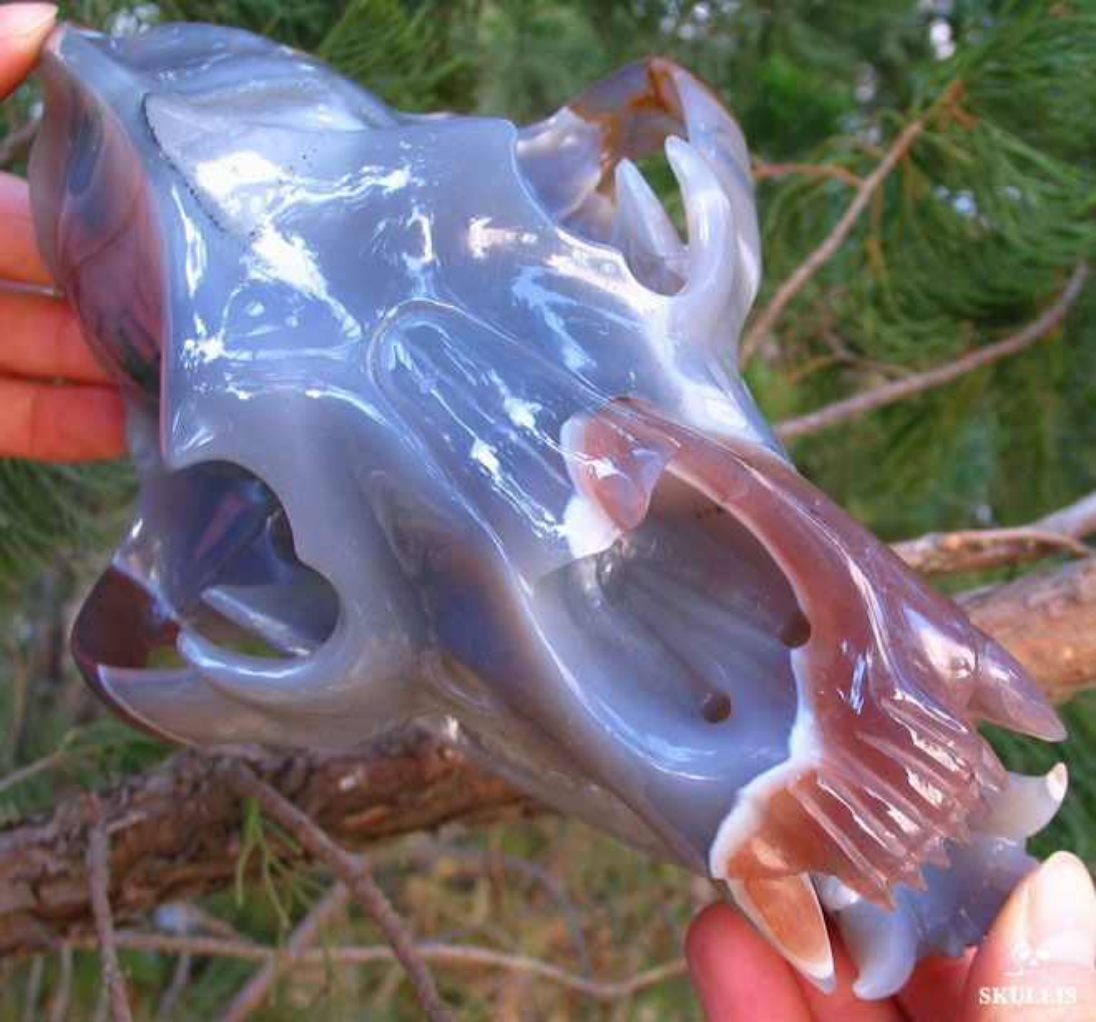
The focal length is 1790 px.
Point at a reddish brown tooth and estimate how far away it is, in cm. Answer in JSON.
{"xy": [789, 923], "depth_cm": 21.9}
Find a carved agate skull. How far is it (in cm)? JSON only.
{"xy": [505, 482], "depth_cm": 20.9}
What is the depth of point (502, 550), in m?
0.21
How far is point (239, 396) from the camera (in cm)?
21.7
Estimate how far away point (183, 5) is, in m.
0.30
